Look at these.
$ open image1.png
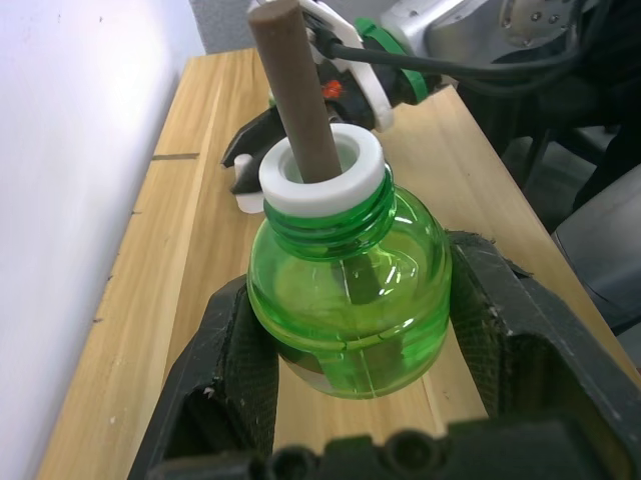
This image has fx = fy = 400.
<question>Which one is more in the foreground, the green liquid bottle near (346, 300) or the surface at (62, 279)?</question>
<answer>green liquid bottle near (346, 300)</answer>
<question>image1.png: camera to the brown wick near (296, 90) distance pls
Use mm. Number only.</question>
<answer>63</answer>
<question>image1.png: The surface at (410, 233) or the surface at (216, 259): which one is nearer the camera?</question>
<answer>surface at (410, 233)</answer>
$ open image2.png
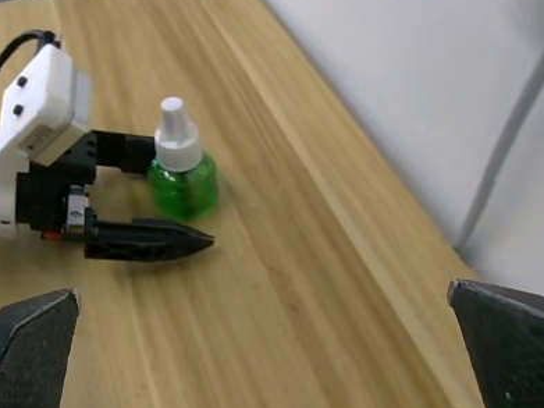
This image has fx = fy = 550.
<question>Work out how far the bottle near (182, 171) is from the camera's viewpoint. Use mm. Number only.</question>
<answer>337</answer>
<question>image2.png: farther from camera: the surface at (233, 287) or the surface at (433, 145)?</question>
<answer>surface at (433, 145)</answer>
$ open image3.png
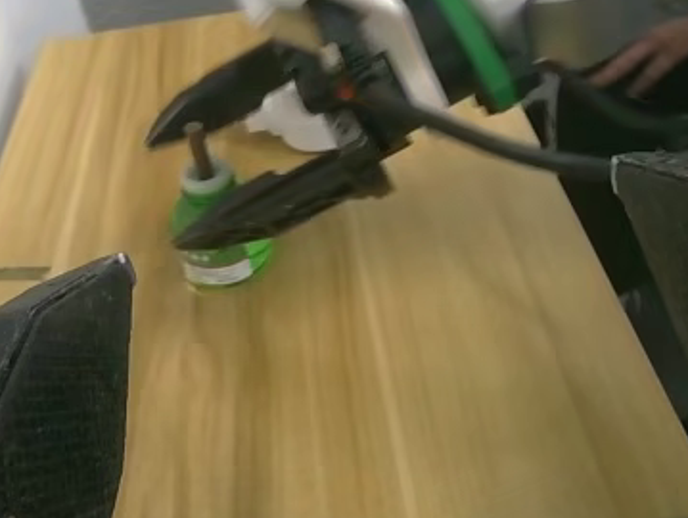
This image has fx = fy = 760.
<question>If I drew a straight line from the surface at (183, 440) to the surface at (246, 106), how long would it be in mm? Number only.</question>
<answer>125</answer>
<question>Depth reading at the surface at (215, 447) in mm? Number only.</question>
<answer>275</answer>
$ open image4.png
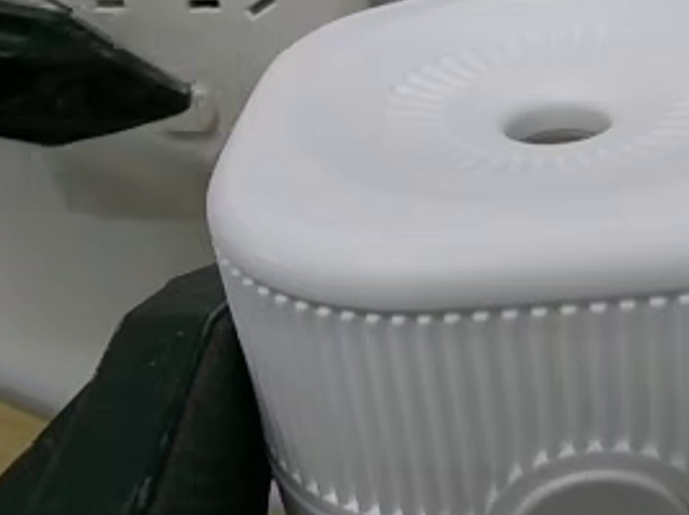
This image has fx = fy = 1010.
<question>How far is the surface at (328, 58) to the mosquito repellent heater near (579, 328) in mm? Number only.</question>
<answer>46</answer>
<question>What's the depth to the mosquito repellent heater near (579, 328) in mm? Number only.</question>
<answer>64</answer>
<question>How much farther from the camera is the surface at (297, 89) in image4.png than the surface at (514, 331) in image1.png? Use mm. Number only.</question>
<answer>31</answer>
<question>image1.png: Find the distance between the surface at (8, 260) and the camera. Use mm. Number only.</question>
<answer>222</answer>
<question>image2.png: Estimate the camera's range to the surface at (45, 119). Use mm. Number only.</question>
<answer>262</answer>
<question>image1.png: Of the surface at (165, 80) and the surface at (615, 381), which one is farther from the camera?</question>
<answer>surface at (165, 80)</answer>
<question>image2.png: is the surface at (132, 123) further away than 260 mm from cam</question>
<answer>yes</answer>
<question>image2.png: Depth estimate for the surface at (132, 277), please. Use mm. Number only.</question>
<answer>312</answer>
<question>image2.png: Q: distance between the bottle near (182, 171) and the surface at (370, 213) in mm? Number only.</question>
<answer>120</answer>
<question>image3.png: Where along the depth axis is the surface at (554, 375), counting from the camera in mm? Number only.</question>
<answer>298</answer>
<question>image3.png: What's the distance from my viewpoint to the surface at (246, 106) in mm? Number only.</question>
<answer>280</answer>
